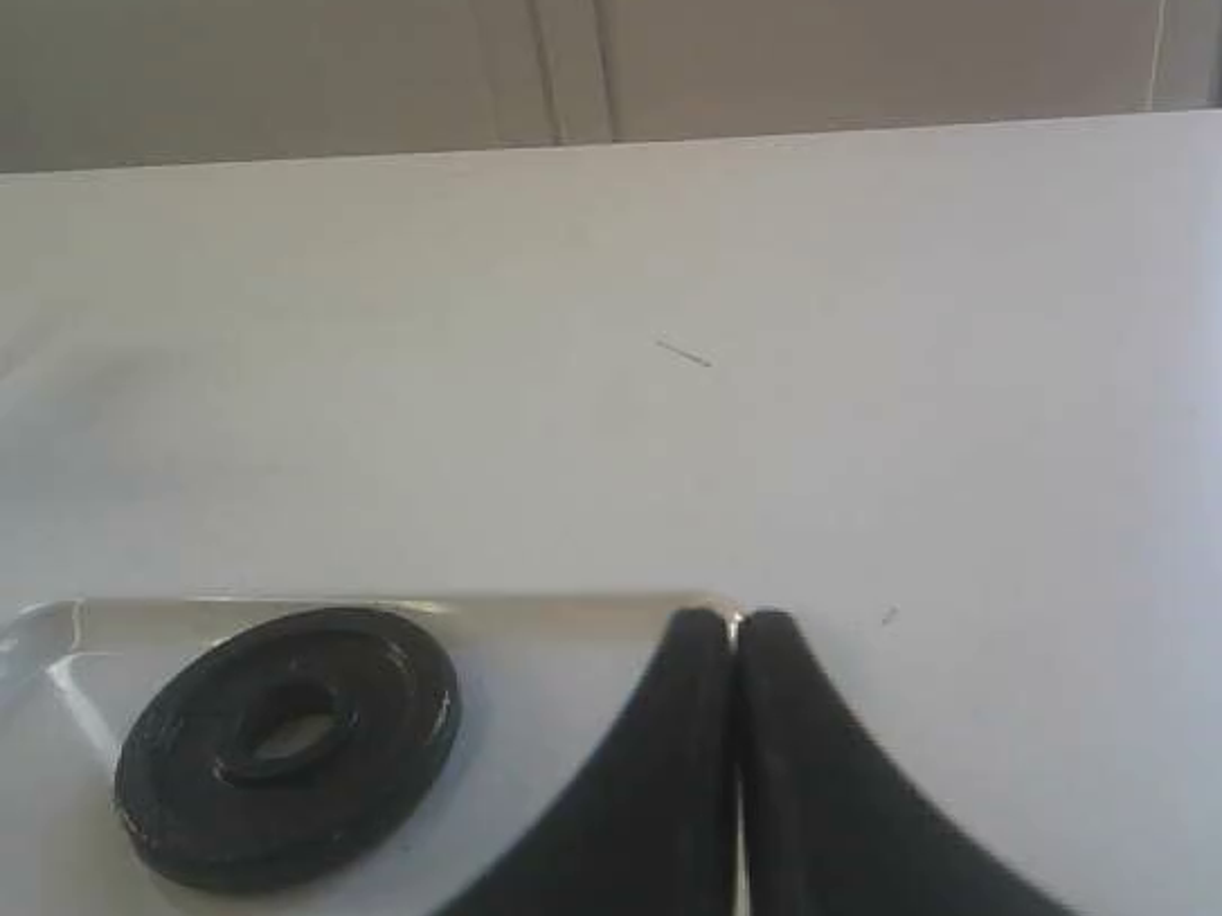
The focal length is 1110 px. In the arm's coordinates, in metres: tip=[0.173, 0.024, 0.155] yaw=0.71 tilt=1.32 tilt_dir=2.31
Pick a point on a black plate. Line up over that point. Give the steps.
Black plate: pixel (289, 743)
Where the gripper would land: below the picture
Offset right in the picture ~ -0.135 m
Offset up in the picture ~ 0.128 m
Picture right, in the arm's axes = (cos(yaw), sin(yaw)) = (cos(0.71), sin(0.71)) = (0.758, 0.652)
Picture up, in the arm's axes = (-sin(yaw), cos(yaw)) = (-0.652, 0.758)
Move = offset right * picture right + offset up * picture up = -0.135 * (0.758, 0.652) + 0.128 * (-0.652, 0.758) = (-0.186, 0.009) m
Target = tip + move = (0.173, 0.024) + (-0.186, 0.009) = (-0.013, 0.033) m
Length of the move = sqrt((-0.186)**2 + 0.009**2) = 0.186 m
Lined up before the move (within 0.02 m)? 0.186 >= 0.02, so no
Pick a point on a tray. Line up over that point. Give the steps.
Tray: pixel (50, 662)
Where the gripper would land: below the picture
Offset right in the picture ~ -0.221 m
Offset up in the picture ~ 0.161 m
Picture right, in the arm's axes = (cos(yaw), sin(yaw)) = (cos(0.71), sin(0.71)) = (0.758, 0.652)
Picture up, in the arm's axes = (-sin(yaw), cos(yaw)) = (-0.652, 0.758)
Move = offset right * picture right + offset up * picture up = -0.221 * (0.758, 0.652) + 0.161 * (-0.652, 0.758) = (-0.272, -0.022) m
Target = tip + move = (0.173, 0.024) + (-0.272, -0.022) = (-0.099, 0.002) m
Length of the move = sqrt((-0.272)**2 + (-0.022)**2) = 0.273 m
Lined up before the move (within 0.02 m)? 0.273 >= 0.02, so no
